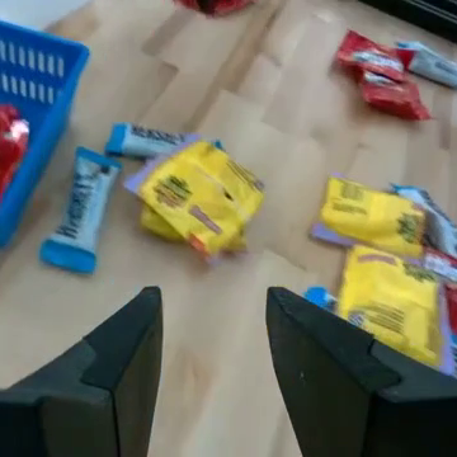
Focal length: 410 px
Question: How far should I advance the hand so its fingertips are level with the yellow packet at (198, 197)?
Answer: 164 millimeters

